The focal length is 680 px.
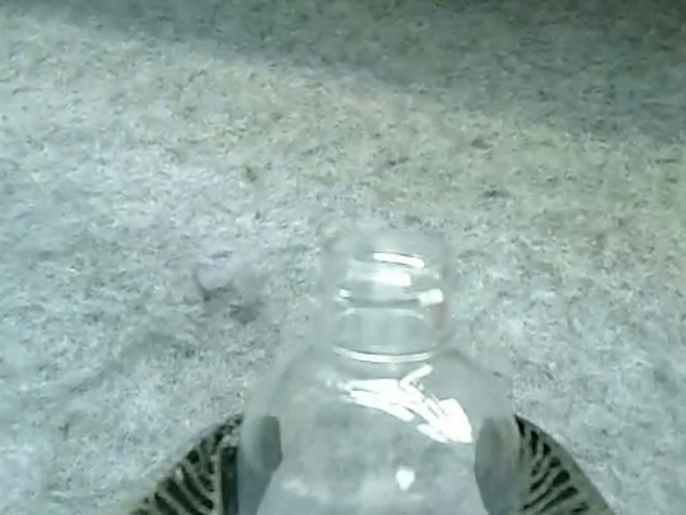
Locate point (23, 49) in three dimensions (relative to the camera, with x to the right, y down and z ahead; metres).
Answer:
(-0.147, -0.096, 0.329)

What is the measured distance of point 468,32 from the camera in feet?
1.04

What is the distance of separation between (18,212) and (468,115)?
0.589ft

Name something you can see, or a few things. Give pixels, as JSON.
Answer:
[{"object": "clear uncapped plastic bottle", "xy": [377, 500]}]

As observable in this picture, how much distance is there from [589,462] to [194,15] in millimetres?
268

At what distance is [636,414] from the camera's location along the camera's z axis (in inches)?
7.79

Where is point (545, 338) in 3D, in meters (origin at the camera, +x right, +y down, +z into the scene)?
(0.065, 0.026, 0.216)

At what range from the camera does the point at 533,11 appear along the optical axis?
32.4 cm

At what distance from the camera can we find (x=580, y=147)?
0.27 m

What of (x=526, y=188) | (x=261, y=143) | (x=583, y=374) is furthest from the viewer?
(x=261, y=143)

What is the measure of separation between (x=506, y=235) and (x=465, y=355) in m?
0.05

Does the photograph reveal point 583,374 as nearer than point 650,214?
Yes

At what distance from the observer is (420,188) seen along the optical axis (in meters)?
0.26

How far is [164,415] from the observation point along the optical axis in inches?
8.19

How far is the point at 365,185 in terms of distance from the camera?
0.26 m

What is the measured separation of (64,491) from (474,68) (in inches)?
8.99

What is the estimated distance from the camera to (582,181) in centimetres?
25.7

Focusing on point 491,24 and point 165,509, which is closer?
point 165,509
